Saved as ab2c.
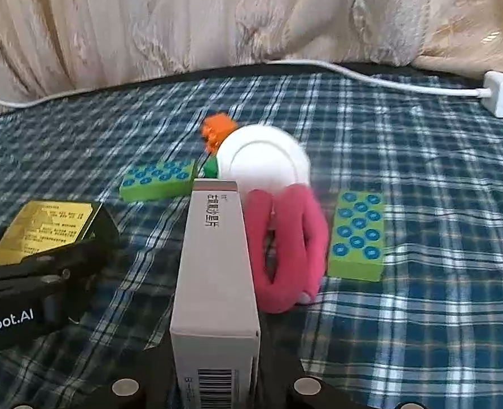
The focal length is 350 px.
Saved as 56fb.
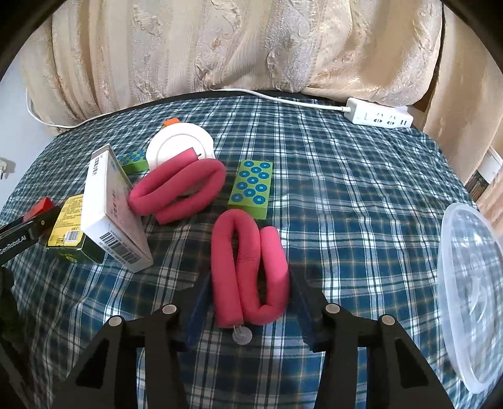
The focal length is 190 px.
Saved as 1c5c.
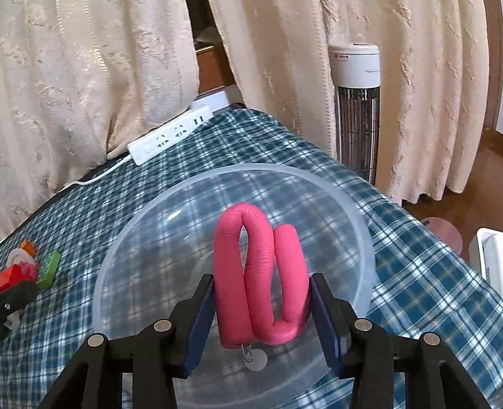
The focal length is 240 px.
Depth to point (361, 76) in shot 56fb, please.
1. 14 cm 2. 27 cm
2
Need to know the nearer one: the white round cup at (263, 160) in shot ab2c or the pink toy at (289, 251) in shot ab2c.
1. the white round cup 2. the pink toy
2
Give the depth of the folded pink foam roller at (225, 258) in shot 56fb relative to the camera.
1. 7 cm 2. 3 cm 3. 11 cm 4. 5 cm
3
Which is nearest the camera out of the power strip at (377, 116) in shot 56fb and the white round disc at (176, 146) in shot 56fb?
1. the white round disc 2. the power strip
1
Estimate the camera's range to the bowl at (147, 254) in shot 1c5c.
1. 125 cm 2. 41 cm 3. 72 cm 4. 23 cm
4
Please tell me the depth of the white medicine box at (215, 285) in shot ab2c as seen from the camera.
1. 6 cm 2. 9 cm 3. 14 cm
2
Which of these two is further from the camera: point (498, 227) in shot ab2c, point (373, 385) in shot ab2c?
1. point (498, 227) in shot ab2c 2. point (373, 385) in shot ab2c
1
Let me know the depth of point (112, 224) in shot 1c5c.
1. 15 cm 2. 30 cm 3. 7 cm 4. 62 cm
2
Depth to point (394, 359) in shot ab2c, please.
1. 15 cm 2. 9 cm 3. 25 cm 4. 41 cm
1
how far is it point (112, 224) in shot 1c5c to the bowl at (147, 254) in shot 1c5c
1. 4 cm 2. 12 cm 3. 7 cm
2
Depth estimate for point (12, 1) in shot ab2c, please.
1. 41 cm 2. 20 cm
1
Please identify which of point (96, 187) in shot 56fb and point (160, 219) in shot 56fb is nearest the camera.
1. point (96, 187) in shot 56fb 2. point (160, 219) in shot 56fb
1
